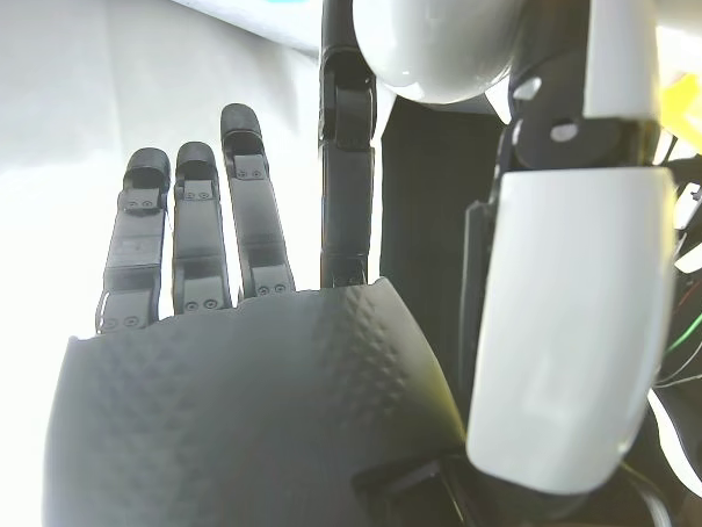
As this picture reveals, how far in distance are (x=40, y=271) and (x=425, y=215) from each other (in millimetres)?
506

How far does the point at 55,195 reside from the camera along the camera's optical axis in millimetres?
262

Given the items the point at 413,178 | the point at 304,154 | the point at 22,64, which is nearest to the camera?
the point at 22,64

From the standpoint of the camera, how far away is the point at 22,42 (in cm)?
22.6

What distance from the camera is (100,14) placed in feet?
0.831

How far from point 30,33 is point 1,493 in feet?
1.086

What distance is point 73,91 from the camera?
0.253 metres

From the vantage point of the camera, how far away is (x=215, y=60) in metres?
0.323

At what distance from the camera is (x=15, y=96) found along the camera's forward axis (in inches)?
9.06

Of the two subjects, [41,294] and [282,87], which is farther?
[282,87]

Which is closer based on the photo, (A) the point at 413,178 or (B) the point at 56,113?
(B) the point at 56,113

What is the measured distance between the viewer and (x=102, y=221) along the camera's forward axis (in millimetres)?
291

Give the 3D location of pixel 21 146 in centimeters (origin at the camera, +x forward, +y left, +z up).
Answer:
(23.9, 22.3, 8.0)

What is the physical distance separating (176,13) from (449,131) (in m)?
0.433

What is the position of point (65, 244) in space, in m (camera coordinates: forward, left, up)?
(0.273, 0.218, 0.015)

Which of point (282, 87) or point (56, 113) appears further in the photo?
point (282, 87)

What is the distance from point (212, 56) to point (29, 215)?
0.636ft

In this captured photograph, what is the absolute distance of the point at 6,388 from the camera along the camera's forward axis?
0.825ft

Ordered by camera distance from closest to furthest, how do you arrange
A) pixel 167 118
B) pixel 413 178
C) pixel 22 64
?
1. pixel 22 64
2. pixel 167 118
3. pixel 413 178

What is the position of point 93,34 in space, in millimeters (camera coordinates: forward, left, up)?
(253, 182, 162)

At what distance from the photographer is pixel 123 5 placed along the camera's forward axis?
26.3cm

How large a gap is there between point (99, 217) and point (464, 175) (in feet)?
1.707

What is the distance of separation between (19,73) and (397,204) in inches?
18.02
